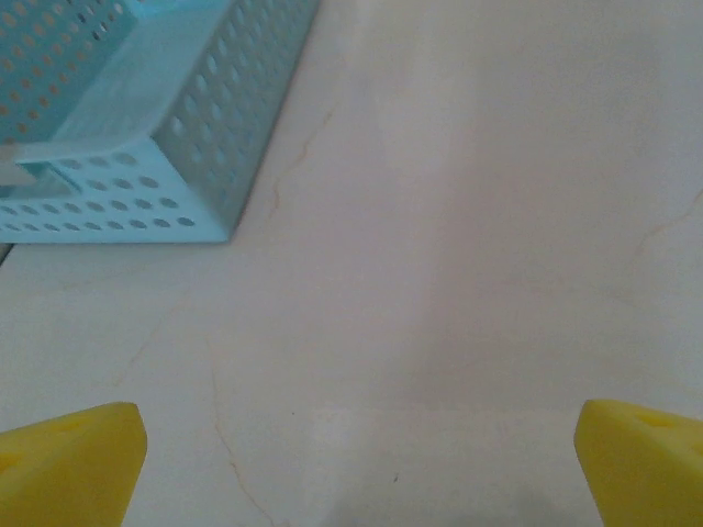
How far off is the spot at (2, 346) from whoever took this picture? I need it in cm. 23.2
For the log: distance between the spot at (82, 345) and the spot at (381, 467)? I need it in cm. 16.5
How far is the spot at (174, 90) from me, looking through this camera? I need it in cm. 17.8
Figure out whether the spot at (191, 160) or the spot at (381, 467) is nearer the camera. spot at (381, 467)
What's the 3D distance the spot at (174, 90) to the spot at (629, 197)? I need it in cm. 20.7
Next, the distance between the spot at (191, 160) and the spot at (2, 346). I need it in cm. 15.4
